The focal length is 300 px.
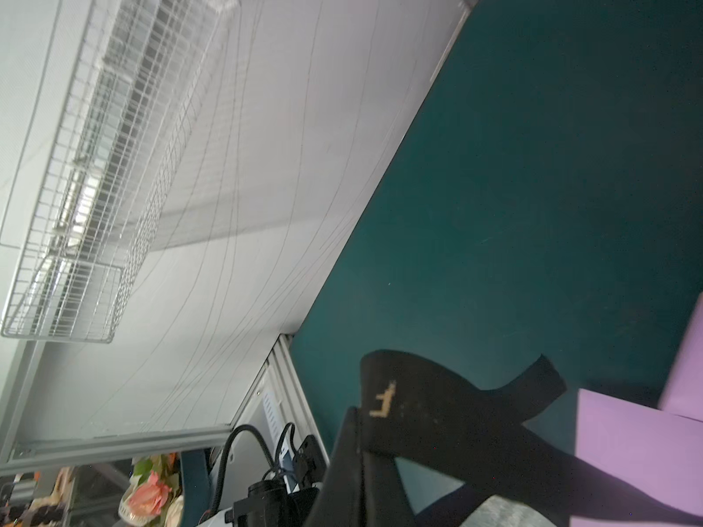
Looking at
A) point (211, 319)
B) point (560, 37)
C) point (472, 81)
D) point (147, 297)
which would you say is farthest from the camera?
point (211, 319)

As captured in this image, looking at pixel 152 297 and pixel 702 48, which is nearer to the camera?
pixel 702 48

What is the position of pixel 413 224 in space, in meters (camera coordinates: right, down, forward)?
(0.102, -0.060, 0.475)

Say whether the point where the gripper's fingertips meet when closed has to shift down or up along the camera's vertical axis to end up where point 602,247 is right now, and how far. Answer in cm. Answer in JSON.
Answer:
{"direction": "up", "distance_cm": 6.3}

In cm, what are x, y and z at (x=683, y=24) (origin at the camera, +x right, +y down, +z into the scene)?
(33.1, -22.4, 27.8)

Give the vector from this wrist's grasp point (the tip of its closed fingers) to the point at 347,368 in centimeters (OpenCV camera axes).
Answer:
(-0.6, 11.8, 41.2)

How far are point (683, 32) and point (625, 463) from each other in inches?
15.14

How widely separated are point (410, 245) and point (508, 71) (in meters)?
0.272

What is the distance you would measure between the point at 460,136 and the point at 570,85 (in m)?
0.142

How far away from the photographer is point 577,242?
0.303 meters

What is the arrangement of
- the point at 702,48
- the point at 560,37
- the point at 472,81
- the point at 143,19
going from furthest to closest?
the point at 472,81 → the point at 560,37 → the point at 143,19 → the point at 702,48

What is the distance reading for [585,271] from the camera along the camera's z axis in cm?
29.3

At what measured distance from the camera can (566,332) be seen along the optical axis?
11.52 inches

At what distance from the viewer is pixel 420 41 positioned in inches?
19.30

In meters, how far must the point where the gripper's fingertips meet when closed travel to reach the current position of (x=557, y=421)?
0.287

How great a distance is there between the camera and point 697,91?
0.259m

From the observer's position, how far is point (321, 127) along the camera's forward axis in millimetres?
493

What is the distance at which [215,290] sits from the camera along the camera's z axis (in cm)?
55.7

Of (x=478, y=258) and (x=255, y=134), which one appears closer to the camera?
(x=478, y=258)

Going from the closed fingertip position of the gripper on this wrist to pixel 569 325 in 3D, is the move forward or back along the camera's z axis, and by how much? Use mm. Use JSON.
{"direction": "forward", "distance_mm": 197}

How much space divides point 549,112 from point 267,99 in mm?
383

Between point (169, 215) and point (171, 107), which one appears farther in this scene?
point (169, 215)

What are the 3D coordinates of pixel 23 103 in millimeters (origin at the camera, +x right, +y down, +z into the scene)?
(-358, -163, 329)

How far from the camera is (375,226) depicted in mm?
543

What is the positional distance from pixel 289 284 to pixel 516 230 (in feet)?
1.422

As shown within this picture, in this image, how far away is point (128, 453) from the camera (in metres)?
0.638

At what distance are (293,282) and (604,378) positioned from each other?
1.670ft
